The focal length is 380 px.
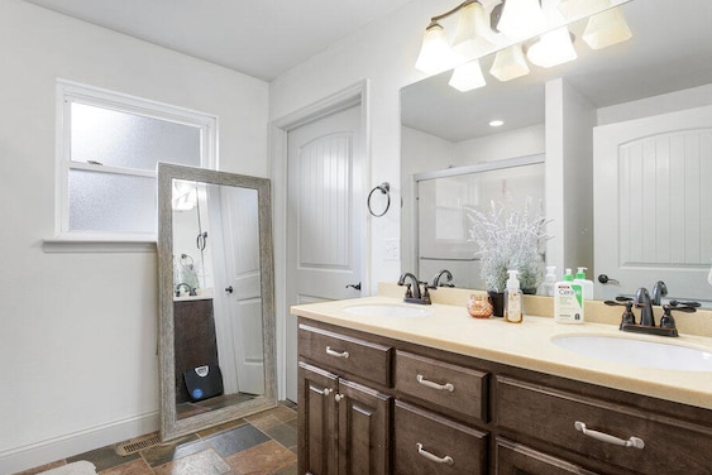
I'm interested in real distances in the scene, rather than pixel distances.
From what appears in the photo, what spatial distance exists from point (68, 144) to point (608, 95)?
2824mm

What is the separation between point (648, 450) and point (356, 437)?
0.97 metres

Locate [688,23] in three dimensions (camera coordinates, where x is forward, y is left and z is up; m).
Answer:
(1.23, -1.11, 0.71)

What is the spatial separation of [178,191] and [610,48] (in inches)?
98.4

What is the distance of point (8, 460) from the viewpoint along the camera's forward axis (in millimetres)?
2089

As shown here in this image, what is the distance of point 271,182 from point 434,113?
1.56 meters

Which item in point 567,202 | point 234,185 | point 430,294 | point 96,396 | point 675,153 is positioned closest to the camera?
point 675,153

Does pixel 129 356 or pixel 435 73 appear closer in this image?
pixel 435 73

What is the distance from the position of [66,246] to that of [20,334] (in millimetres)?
511

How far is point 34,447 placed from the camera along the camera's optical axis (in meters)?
2.16

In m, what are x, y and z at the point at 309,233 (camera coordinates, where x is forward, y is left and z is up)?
(2.87, 0.34, 0.03)

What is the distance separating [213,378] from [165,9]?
7.55ft

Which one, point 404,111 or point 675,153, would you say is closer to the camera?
point 675,153

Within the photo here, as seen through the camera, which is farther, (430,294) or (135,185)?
(135,185)

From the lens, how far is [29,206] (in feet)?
7.23

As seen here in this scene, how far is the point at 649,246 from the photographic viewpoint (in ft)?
4.22

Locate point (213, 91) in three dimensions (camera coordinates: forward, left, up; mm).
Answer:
(2879, 1040, 1069)

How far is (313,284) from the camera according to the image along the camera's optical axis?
2.83m

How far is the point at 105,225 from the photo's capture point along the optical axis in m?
2.50

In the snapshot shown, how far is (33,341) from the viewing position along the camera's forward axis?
2.19 meters

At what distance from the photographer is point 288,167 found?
309cm

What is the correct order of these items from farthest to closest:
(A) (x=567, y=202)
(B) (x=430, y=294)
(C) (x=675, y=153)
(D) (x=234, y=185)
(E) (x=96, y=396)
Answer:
(D) (x=234, y=185), (E) (x=96, y=396), (B) (x=430, y=294), (A) (x=567, y=202), (C) (x=675, y=153)

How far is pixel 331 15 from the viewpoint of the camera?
2.25m
